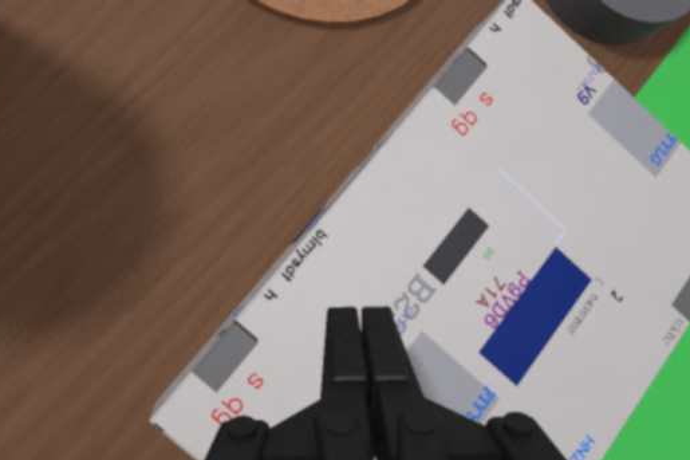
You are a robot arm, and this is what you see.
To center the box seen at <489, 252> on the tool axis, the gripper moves 40 mm right and 2 mm up.
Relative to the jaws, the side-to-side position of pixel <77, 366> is 78 mm left.
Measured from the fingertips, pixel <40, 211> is 106 mm away.
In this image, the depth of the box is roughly 176 mm.
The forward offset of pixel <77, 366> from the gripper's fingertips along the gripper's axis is 34 mm.
